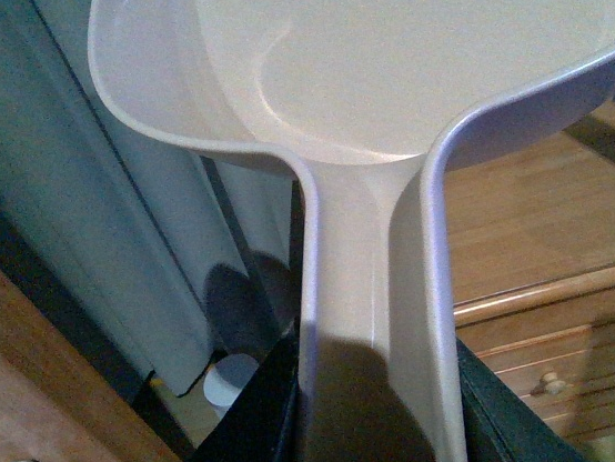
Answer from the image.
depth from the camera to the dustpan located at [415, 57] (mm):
172
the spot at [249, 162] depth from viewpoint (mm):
109
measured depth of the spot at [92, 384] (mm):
434
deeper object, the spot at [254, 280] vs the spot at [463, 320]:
spot at [254, 280]
